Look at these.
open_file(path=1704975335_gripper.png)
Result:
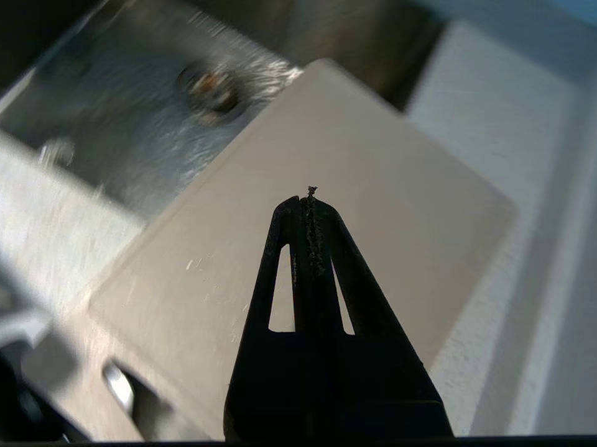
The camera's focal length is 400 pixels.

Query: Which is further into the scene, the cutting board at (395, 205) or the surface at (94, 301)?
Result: the cutting board at (395, 205)
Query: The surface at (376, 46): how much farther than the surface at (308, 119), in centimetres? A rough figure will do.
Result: approximately 19 cm
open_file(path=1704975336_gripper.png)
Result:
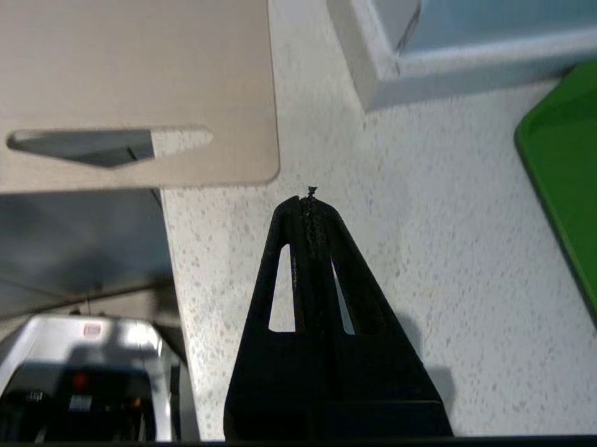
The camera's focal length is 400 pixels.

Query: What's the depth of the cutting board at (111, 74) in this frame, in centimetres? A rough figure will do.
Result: approximately 30 cm
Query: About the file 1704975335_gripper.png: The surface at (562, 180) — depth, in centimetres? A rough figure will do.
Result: approximately 40 cm
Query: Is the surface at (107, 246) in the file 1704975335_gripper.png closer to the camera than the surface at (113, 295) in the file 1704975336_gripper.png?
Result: yes
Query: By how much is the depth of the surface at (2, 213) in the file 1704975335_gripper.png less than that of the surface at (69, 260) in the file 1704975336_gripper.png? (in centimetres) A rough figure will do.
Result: 35 cm
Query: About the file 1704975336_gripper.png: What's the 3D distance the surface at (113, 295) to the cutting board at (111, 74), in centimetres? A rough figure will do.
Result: approximately 85 cm
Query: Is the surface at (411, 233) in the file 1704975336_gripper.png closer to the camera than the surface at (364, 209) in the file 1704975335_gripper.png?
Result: yes
